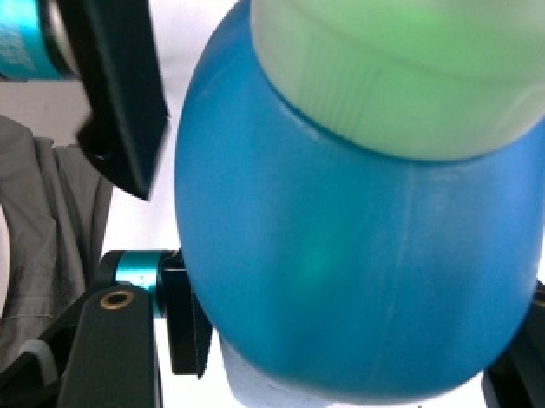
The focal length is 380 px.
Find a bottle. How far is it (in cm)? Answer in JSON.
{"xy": [361, 238], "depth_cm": 5.0}
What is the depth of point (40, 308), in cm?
31.5
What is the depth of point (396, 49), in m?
0.037
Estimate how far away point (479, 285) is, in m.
0.053
